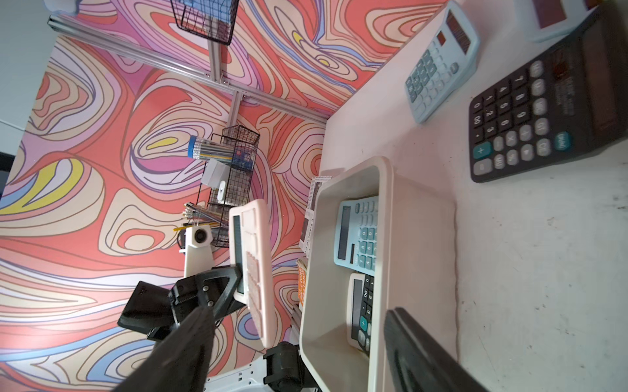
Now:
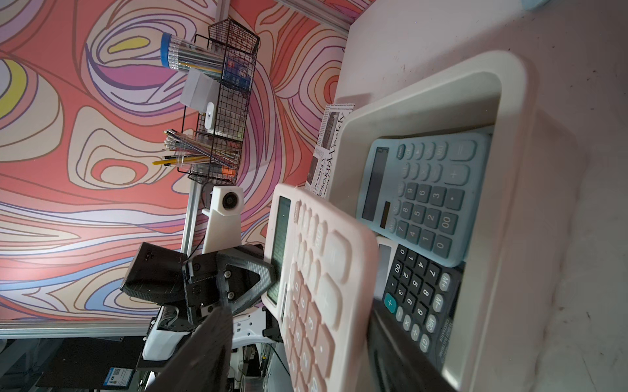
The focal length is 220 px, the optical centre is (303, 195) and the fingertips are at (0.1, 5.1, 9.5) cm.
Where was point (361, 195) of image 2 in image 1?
[336, 242]
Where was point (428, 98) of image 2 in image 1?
[362, 175]
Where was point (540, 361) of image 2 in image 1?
[459, 343]
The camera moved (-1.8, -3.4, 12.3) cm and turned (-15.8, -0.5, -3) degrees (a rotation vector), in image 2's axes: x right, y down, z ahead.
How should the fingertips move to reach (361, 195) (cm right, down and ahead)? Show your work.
In image 1: (336, 242)
Lens distortion: small
With the camera's turn undone = (336, 242) rotated by (15.8, 0.5, 3) degrees = (336, 182)
Shift in x = 336 − 361 = -25 px
Pixels from centre = 336 − 303 = 33 px
Depth = (focal length × move right − pixels from centre × move ahead) / shift = (220 × (-1.8) − 33 × 12.3) / (-25) = (-396 − 405.9) / (-25) = -801.9 / (-25) = 32.1 cm
Right of the camera = (x − centre x) × depth / focal length = (361 − 303) × 32.1 / 220 = 8.5 cm
Down from the camera = (y − centre y) × depth / focal length = (195 − 195) × 32.1 / 220 = 0.0 cm
From the fingertips = (right, down, depth) − fingertips = (8.5, 0.0, 32.1) − (0.1, 5.1, 9.5) = (8.4, -5.1, 22.6) cm
Would closing now pinch that exact spot? no
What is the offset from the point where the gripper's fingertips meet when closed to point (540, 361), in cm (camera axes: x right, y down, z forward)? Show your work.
In image 1: (459, 343)
Lens distortion: small
With the camera's turn undone = (459, 343) rotated by (15.8, 0.5, 3) degrees = (436, 274)
Shift in x = 436 − 540 = -104 px
Pixels from centre = 436 − 303 = 133 px
Depth = (focal length × move right − pixels from centre × move ahead) / shift = (220 × (-1.8) − 133 × 12.3) / (-104) = (-396 − 1635.9) / (-104) = -2031.9 / (-104) = 19.5 cm
Right of the camera ≈ 21.1 cm
Down from the camera ≈ 13.7 cm
From the fingertips = (right, down, depth) − fingertips = (21.1, 13.7, 19.5) − (0.1, 5.1, 9.5) = (21.0, 8.6, 10.0) cm
Would closing now pinch that exact spot? no
